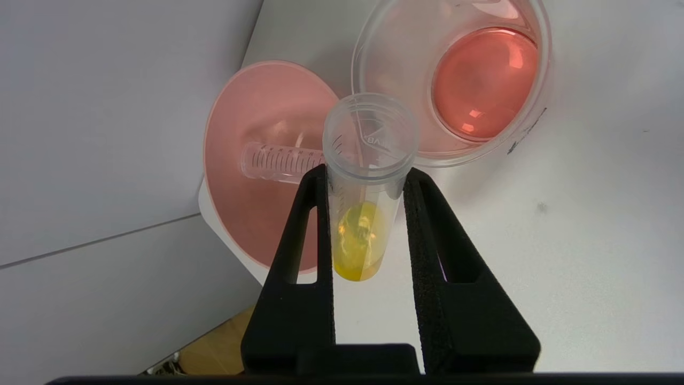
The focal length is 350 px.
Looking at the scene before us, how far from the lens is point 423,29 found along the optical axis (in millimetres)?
183

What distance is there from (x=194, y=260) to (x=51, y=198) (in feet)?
0.83

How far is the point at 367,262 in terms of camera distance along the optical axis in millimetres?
157

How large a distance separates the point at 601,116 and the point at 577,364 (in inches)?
6.27

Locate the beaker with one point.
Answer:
(396, 59)

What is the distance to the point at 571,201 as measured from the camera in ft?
0.69

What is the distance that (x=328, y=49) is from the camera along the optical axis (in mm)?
285

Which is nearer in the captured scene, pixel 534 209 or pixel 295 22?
pixel 534 209

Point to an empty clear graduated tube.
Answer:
[278, 161]

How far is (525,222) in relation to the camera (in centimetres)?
22.7

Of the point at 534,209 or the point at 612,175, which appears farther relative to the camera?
the point at 534,209

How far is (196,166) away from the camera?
0.39m

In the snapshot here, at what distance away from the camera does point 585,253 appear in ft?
0.69

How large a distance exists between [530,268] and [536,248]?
15mm

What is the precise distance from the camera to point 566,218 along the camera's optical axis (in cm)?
21.3

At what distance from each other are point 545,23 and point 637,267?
0.17 meters

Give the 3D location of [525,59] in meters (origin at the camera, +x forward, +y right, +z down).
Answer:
(0.209, 0.114, -0.079)

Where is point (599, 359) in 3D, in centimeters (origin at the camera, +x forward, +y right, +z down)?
(21.7, 16.6, 10.7)
